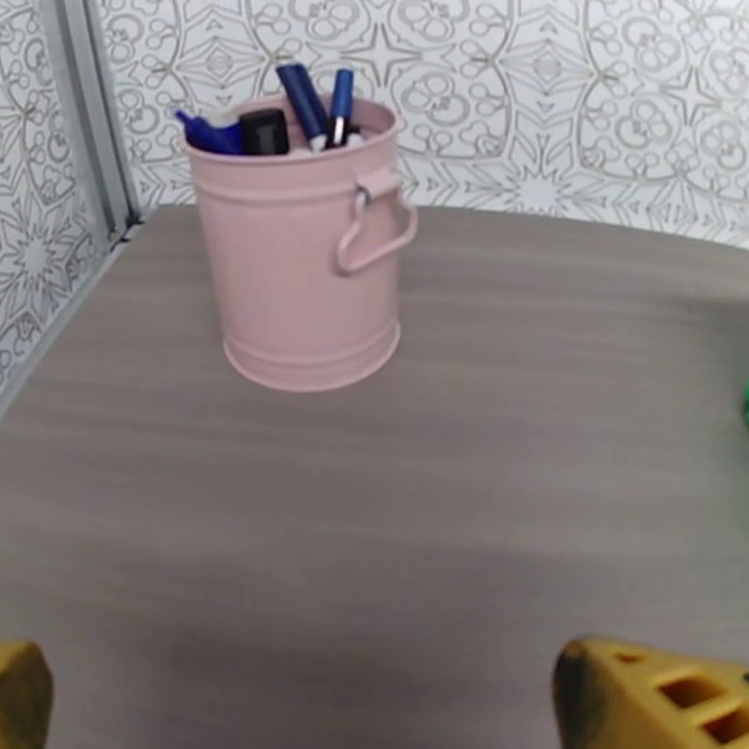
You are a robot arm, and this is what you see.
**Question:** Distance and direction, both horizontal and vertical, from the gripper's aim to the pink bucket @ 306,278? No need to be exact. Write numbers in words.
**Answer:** zero inches right / one inch up

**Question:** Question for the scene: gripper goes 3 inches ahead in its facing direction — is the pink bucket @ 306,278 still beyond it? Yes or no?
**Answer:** yes

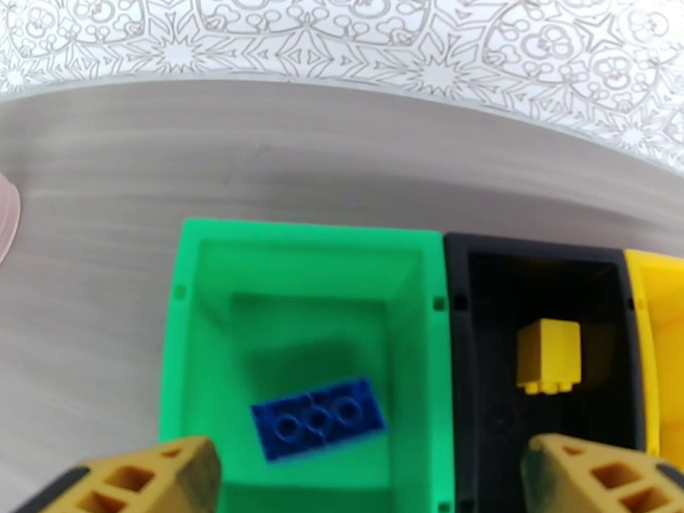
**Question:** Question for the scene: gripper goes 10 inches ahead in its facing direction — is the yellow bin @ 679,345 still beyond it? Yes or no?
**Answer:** no

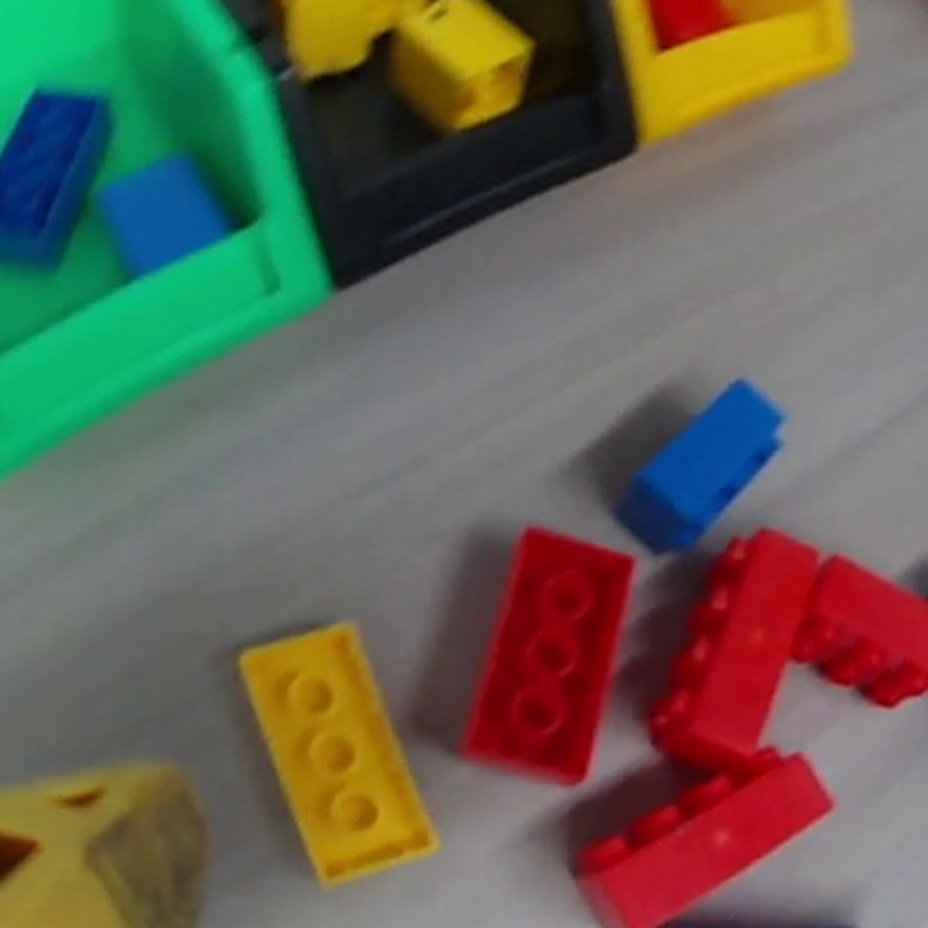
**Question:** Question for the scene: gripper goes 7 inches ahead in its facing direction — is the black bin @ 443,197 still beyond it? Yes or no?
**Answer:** yes

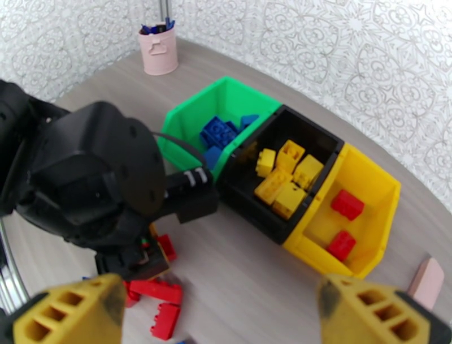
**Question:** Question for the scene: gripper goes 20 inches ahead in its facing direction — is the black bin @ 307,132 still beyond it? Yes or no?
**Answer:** no

